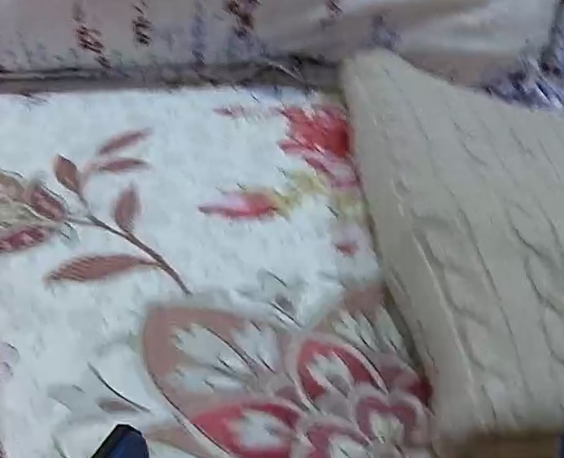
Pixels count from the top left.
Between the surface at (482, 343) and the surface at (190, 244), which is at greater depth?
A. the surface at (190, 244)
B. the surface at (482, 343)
A
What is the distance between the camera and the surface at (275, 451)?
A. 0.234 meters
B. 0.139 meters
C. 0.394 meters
B
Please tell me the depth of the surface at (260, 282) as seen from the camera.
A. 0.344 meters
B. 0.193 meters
B
